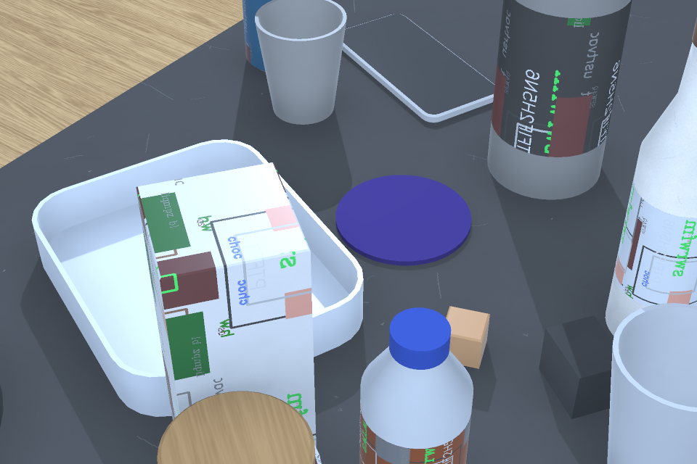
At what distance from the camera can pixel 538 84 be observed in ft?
2.564

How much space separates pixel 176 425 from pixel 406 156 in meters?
0.401

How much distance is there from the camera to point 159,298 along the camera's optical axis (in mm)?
537

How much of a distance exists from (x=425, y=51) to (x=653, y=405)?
1.638 ft

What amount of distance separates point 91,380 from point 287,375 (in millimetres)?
191

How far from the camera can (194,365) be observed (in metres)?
0.542

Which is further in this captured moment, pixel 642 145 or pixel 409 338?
pixel 642 145

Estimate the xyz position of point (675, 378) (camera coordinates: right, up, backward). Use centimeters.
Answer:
(18.8, -8.4, -64.0)

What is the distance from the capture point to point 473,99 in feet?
3.055

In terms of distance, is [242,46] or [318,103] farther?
[242,46]

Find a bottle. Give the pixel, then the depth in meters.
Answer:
[416,396], 0.547 meters

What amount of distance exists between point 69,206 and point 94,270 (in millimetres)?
57

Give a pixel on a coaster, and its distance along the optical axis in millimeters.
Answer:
[403, 220], 818 millimeters

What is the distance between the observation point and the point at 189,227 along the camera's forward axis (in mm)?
529

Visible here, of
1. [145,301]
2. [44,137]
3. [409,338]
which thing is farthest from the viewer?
[44,137]

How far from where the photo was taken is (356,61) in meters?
0.988

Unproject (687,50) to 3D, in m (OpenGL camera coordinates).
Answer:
(0.306, 0.164, -1.007)

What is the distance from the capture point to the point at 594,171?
84.5cm

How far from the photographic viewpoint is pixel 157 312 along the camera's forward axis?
592mm
